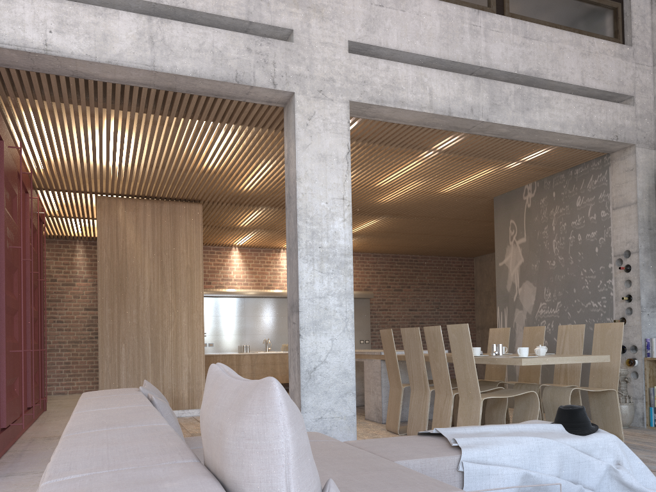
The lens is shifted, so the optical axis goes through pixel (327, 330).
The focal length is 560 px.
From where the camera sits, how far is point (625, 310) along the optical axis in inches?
260

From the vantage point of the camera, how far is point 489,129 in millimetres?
5901

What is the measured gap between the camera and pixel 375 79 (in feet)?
17.2

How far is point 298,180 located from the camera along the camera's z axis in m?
4.93

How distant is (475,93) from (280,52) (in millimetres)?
2039

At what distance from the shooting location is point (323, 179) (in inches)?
198

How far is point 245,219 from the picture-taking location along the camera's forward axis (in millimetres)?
9921

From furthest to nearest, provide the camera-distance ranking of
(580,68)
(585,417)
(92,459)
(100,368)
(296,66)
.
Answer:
(100,368) → (580,68) → (296,66) → (585,417) → (92,459)

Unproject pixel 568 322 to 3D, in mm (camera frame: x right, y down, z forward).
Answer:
(3176, -107, 7418)

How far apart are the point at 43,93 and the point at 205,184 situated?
2.89 meters

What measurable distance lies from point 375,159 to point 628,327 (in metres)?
3.59

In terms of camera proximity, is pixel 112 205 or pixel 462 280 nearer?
pixel 112 205

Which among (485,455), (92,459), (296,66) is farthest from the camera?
(296,66)

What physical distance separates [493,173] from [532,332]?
232 centimetres

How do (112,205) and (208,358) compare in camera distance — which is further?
(208,358)

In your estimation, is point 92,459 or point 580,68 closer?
point 92,459

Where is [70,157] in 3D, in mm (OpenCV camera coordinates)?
(-3308, -2221, 7224)

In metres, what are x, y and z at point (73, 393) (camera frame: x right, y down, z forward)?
(-5.15, 1.28, 11.39)

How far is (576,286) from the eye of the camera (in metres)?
7.28

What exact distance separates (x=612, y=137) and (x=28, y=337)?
7221 mm

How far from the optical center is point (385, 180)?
7738mm

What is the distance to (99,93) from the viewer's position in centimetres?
489

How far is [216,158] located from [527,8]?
12.5ft
